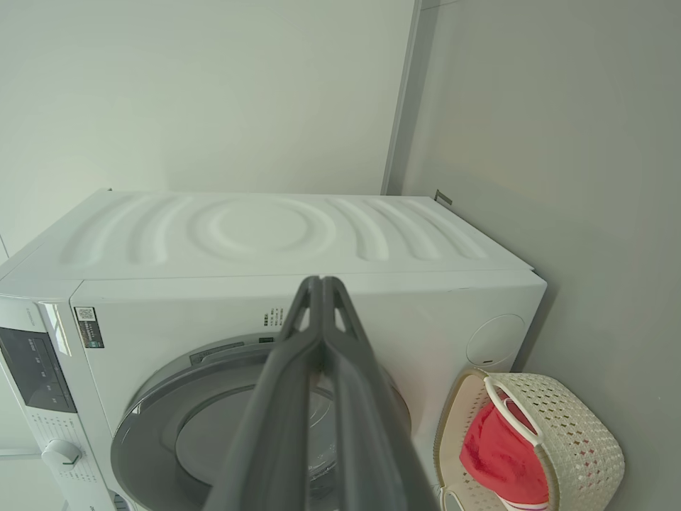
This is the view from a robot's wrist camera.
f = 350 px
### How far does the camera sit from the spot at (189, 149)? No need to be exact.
Maybe 36 in.

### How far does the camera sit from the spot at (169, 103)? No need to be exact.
Maybe 33 in.

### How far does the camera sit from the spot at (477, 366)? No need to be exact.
Maybe 23 in.

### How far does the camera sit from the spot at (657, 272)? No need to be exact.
Maybe 18 in.

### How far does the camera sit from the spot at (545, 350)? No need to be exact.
Maybe 24 in.

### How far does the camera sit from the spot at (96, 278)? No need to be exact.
Maybe 17 in.

